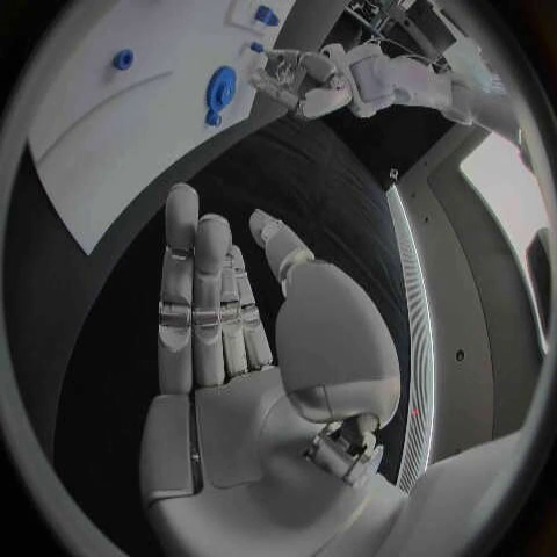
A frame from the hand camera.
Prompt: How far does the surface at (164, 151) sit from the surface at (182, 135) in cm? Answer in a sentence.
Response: The surface at (182, 135) and the surface at (164, 151) are 3.6 cm apart.

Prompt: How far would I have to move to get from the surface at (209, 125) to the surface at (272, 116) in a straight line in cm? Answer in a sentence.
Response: A straight line from the surface at (209, 125) to the surface at (272, 116) would be 41.5 cm long.

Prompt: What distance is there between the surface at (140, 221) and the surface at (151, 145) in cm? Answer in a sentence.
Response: distance from the surface at (140, 221) to the surface at (151, 145) is roughly 10.3 cm

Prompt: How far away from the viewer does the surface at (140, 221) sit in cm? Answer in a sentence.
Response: From the lens, the surface at (140, 221) is about 18.6 cm away.

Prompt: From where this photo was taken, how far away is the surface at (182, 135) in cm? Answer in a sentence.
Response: The surface at (182, 135) appears at a camera distance of 16.7 cm.

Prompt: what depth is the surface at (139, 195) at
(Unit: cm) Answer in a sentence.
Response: Seen from the camera, the surface at (139, 195) lies at a depth of 16.3 cm.

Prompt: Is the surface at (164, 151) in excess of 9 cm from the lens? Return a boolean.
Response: True

